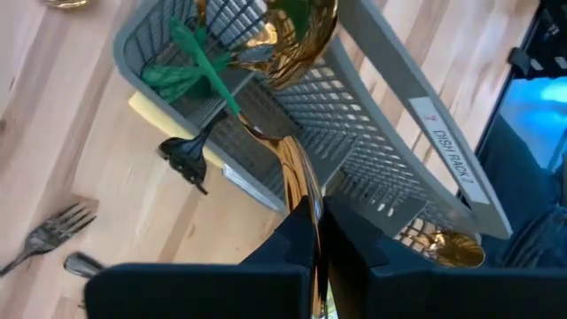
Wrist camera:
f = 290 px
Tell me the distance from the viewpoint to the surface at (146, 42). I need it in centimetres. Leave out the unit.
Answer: 21.9
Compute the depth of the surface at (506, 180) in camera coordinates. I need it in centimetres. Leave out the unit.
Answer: 56.2
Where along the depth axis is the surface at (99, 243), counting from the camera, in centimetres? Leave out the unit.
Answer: 27.9
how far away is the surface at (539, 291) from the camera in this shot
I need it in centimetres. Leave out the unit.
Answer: 3.4
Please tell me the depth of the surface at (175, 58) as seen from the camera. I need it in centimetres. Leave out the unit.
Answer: 27.5
